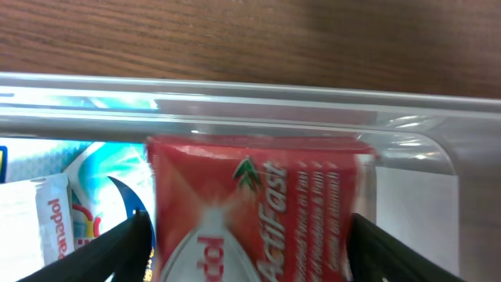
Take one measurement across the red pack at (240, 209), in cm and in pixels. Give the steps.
Actual size ≈ 6.4 cm
Edges: (156, 209), (351, 209)
Size in the image = 351 - 156 = 195 px
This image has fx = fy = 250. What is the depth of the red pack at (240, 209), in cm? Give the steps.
Depth = focal length × actual size / size in the image = 250 × 6.4 / 195 = 8.2 cm
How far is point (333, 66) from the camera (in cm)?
16.7
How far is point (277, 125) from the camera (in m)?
0.167
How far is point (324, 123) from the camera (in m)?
0.167
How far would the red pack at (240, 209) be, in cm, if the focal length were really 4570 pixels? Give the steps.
Depth = focal length × actual size / size in the image = 4570 × 6.4 / 195 = 150.0 cm
